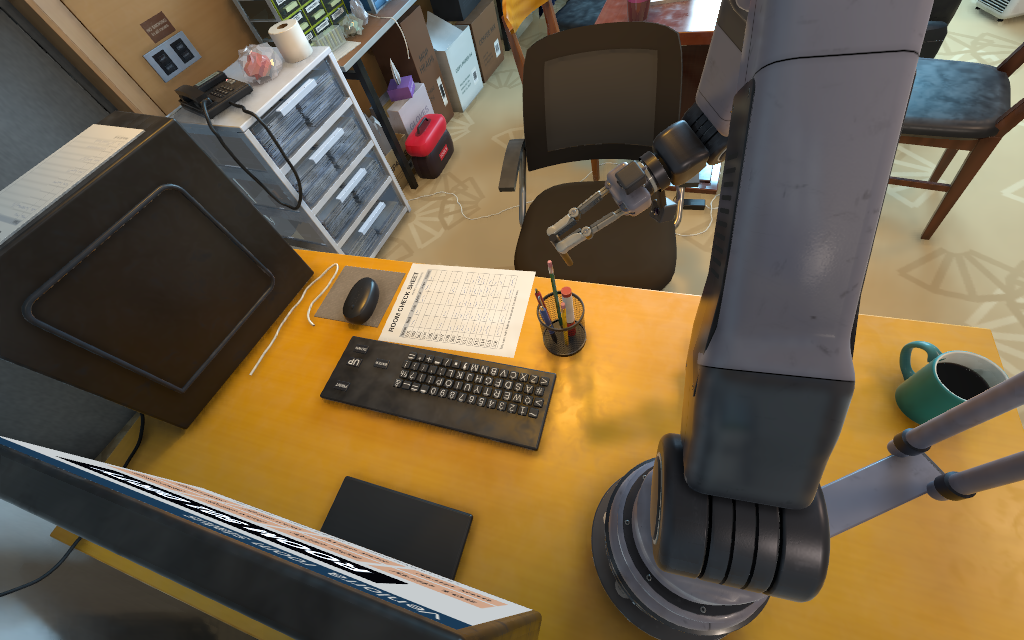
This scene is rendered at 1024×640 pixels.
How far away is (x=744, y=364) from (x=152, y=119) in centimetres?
93.0

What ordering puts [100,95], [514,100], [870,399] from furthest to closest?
[514,100]
[100,95]
[870,399]

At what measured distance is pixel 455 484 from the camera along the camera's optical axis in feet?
2.222

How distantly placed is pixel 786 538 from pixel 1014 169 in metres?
2.459

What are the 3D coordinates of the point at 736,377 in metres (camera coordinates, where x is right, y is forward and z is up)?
(0.118, 0.218, -0.030)

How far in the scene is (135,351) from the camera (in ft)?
2.339

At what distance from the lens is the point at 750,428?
8.85 inches

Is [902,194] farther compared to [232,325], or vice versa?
[902,194]

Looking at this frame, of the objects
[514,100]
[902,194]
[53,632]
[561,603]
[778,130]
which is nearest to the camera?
[778,130]

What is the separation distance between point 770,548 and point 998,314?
1.853 metres

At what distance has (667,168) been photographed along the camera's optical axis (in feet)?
1.485

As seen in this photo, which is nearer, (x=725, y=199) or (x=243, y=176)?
(x=725, y=199)

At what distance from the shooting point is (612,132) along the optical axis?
123.5 cm

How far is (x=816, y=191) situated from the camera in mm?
191

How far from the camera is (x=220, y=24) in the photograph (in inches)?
65.77

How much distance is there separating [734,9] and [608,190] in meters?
0.215

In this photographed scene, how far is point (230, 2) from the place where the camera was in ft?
5.519

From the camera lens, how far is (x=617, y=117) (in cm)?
119.4

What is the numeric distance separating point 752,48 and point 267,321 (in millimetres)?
991

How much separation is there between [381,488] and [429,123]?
2068 mm

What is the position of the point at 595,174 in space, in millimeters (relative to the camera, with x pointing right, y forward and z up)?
(413, 2046, 719)

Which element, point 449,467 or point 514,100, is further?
point 514,100

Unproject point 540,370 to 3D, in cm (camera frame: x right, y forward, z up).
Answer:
(5.2, 76.1, -9.3)
